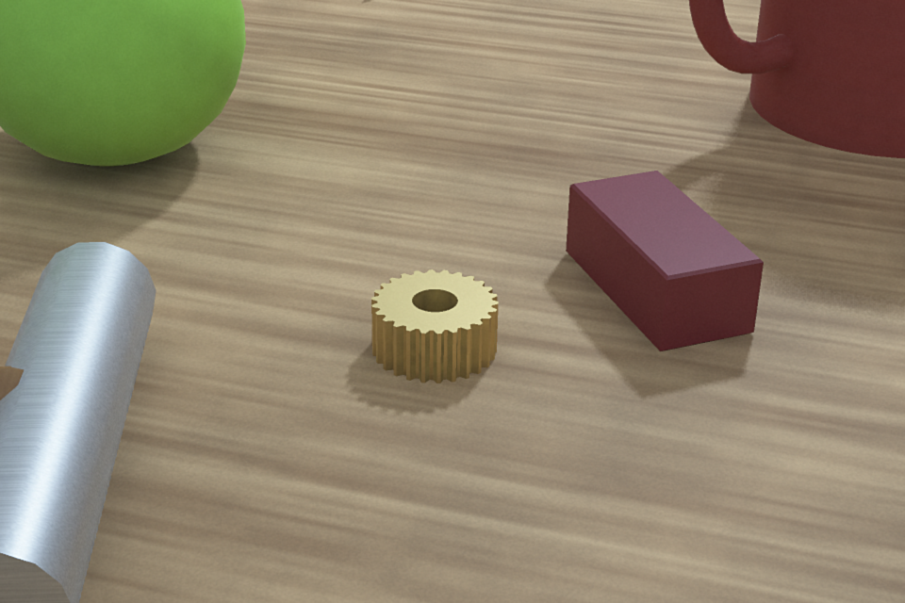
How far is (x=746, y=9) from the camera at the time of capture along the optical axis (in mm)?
568

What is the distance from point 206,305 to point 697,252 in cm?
12.1

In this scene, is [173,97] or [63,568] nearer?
[63,568]

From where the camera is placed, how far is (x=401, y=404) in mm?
334

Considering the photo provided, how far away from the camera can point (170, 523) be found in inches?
11.69

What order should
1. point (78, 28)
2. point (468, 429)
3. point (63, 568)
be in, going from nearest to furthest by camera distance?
point (63, 568)
point (468, 429)
point (78, 28)

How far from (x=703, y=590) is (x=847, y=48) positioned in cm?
21.7

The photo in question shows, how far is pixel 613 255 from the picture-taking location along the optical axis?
369mm

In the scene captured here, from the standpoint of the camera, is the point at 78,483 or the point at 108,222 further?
the point at 108,222

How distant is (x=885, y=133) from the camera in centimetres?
45.0

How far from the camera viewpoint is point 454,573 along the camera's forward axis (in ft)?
0.94

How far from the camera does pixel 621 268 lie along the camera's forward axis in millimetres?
366

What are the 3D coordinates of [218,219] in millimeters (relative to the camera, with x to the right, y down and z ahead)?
(-65, -23, 411)

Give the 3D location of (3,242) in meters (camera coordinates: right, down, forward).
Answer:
(-0.120, -0.016, 0.398)

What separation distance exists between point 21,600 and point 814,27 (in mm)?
297

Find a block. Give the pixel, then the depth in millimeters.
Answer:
[663,260], 351 millimeters

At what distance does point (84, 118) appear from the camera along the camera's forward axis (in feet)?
1.32

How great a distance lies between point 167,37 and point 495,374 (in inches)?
5.30
